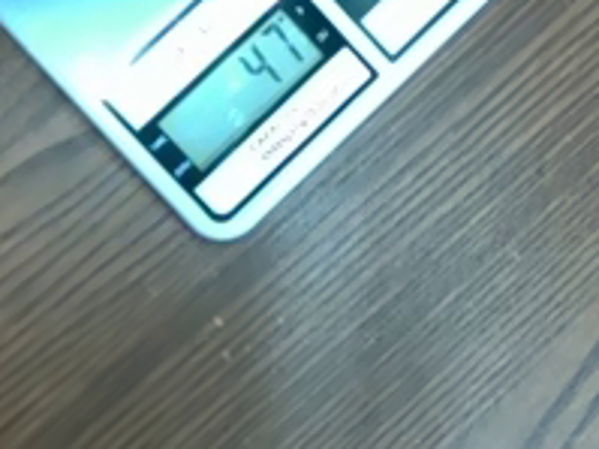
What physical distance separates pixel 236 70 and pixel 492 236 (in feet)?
0.327

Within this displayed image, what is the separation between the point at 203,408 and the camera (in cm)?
31.3

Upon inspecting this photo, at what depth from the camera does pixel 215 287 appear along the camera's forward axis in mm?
313

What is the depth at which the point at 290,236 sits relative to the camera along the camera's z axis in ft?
1.035

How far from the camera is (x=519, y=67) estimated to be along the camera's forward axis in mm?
323

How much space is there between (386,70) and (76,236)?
0.362ft

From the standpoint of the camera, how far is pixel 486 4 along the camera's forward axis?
32.2 cm

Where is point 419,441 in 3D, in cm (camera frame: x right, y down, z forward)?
(3.8, 6.8, 32.0)

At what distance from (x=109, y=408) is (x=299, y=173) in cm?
9.4

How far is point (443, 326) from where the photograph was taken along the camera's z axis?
32.0 centimetres

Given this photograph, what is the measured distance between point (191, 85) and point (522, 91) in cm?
11.0

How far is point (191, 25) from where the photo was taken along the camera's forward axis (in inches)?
11.47

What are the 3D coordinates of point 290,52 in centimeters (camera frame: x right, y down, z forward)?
(-0.3, -5.3, 29.7)

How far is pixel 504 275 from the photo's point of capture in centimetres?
32.2

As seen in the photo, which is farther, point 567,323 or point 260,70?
point 567,323

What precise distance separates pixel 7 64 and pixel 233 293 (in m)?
0.102

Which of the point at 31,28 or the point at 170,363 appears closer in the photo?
the point at 31,28

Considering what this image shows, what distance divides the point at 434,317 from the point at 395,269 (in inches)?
0.78

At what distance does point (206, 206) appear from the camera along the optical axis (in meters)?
0.297

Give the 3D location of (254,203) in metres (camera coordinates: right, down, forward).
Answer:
(-0.014, -0.007, 0.299)
